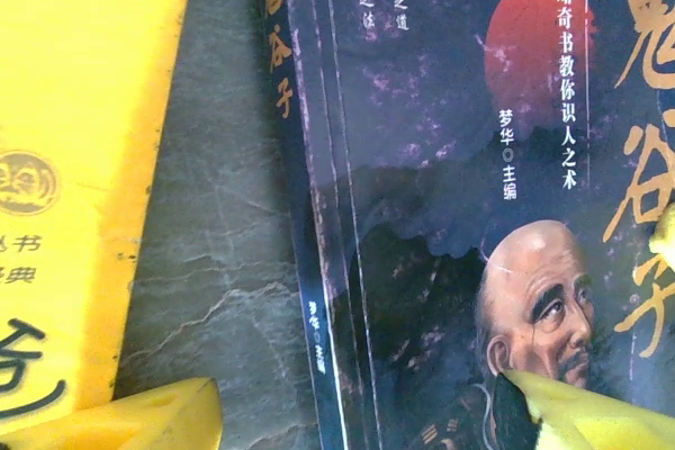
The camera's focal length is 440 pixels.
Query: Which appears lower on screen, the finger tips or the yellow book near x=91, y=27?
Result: The finger tips
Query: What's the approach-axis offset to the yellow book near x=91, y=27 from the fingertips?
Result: Approx. 0.2 in
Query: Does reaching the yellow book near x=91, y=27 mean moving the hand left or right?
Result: Left
